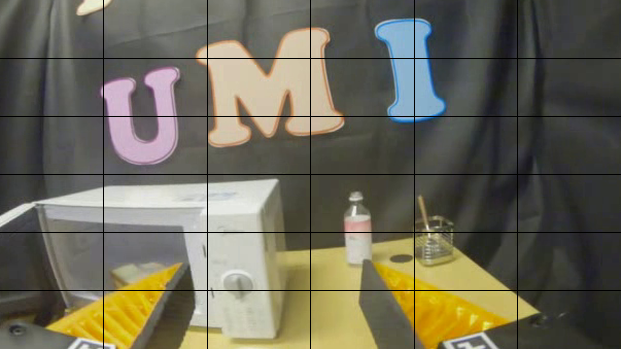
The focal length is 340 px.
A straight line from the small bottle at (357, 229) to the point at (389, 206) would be 17.0 centimetres long.
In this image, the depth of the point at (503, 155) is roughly 84.1 centimetres.
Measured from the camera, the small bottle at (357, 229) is 75.9 centimetres away.
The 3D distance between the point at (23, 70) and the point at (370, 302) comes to 130.5 centimetres.
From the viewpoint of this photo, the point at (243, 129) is 86.1 centimetres away.
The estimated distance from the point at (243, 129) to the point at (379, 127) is 36.3 centimetres.
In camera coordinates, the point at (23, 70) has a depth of 78.4 centimetres.
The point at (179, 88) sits 85.9 centimetres from the camera.
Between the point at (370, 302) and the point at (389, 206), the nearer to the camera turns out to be the point at (370, 302).
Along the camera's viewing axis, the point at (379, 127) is 85.3 centimetres out.
